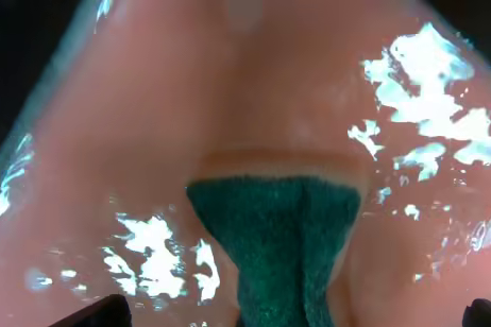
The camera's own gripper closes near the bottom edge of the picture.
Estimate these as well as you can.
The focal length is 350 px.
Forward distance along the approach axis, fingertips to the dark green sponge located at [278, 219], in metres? I'd say 0.021 m.
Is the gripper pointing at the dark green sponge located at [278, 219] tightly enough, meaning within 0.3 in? No
